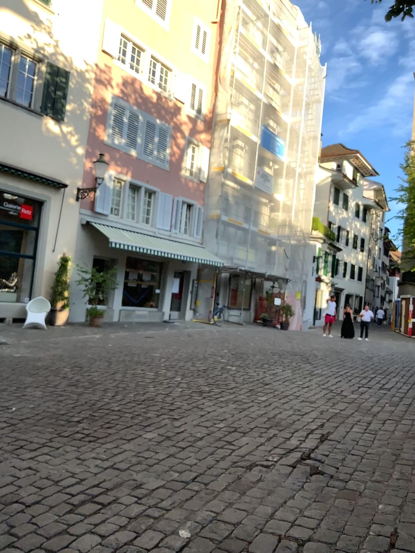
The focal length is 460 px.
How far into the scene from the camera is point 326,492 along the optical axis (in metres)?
2.93

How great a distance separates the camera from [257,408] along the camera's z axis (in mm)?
4965

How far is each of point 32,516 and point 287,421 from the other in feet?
8.65

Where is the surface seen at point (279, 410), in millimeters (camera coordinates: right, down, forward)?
(762, 1479, 4891)

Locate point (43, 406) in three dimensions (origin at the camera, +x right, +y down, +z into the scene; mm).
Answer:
(-1697, 1409, 4809)

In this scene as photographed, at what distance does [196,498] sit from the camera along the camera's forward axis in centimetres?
279

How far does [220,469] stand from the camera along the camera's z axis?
129 inches

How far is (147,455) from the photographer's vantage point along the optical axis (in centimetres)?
349

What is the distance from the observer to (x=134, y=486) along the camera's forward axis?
2951mm

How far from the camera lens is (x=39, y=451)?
11.5ft

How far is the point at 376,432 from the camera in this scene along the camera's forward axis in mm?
4227

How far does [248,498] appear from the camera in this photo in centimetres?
281

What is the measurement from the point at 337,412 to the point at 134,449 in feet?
7.52

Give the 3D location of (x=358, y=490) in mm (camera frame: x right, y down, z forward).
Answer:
(979, 1415, 2979)
